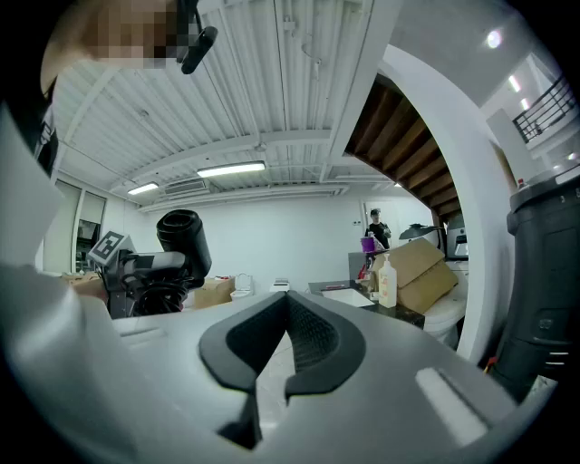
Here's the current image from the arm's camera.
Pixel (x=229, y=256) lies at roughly 315.8cm from the camera.
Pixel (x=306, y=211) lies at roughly 328.2cm from the camera.
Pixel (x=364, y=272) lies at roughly 117.4cm from the camera.
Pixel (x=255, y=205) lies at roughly 337.0cm from the camera.
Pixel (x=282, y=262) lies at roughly 308.4cm from the camera.
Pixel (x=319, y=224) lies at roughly 321.2cm from the camera.
